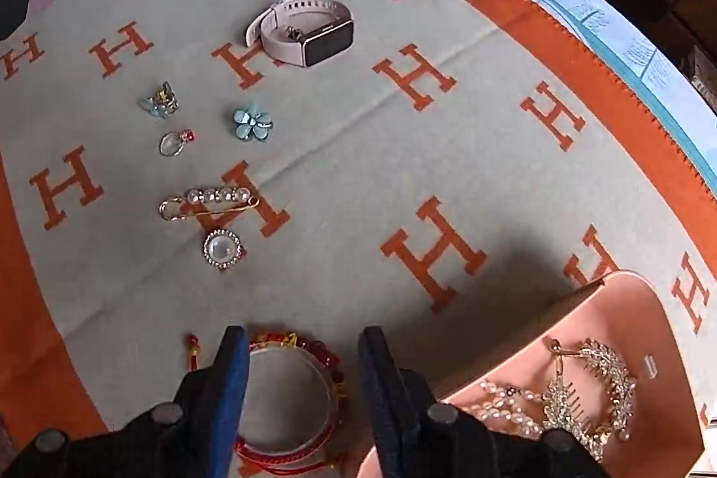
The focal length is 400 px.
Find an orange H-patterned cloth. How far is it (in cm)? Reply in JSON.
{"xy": [463, 168], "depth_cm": 21.8}
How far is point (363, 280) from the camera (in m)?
0.195
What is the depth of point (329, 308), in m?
0.191
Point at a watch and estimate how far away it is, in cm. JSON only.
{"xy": [299, 17], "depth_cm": 26.5}
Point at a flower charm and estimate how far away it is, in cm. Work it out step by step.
Location: (252, 120)
Endpoints: (233, 120), (272, 123)
Size in the image = sqrt((272 - 233)^2 + (123 - 120)^2) = 39 px
Real size ≈ 2.2 cm
Distance from the camera = focal length * real size / size in the image = 400 * 2.2 / 39 = 22.6 cm
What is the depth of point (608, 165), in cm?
22.1
